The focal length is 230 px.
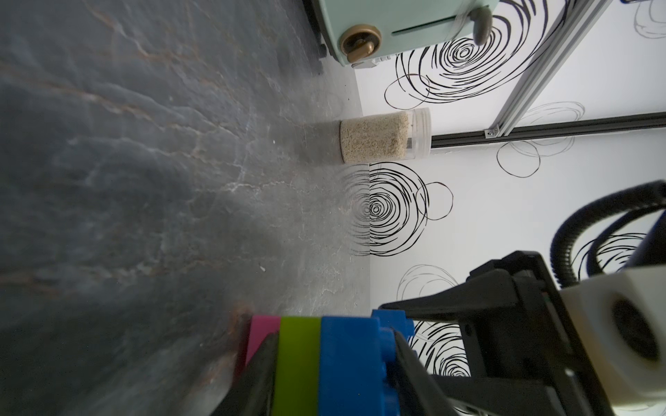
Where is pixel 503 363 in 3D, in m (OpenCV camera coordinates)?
(0.110, 0.091, 0.148)

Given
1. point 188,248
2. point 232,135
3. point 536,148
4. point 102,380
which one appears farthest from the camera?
point 536,148

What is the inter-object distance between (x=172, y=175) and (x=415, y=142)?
0.300 m

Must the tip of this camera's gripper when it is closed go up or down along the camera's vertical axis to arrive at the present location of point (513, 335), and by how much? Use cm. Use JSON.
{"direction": "down", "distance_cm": 2.0}

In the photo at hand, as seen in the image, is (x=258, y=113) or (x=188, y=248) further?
(x=258, y=113)

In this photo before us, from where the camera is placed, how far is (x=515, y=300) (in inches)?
5.24

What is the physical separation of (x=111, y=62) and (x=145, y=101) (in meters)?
0.010

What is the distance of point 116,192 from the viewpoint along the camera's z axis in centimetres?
6.1

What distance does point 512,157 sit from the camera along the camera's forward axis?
0.733 meters

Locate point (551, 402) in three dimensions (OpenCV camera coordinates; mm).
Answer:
(103, 84, 108)

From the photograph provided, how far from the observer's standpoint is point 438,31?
0.214 meters

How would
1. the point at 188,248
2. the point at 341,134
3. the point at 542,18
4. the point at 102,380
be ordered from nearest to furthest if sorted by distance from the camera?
1. the point at 102,380
2. the point at 188,248
3. the point at 341,134
4. the point at 542,18

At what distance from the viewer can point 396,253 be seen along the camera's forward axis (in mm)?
740

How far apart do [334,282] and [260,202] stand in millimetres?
179

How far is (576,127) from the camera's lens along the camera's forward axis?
26.65 inches

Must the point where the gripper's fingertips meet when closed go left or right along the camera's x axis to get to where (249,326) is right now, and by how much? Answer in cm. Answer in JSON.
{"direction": "left", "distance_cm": 4.0}

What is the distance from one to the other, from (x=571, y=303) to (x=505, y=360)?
0.050 m

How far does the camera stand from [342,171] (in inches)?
13.57

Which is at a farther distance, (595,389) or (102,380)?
(595,389)

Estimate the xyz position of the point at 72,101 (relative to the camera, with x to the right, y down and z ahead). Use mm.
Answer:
(-59, -23, 53)

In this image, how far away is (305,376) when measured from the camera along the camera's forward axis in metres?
0.079

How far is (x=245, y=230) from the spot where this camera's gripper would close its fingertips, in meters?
0.061

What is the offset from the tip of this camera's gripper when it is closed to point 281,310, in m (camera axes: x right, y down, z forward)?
(-0.031, 0.009, 0.053)

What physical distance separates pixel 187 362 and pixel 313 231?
0.139 metres

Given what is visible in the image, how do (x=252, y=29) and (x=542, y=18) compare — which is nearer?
(x=252, y=29)

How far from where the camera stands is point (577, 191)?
0.661m

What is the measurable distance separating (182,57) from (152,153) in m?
0.036
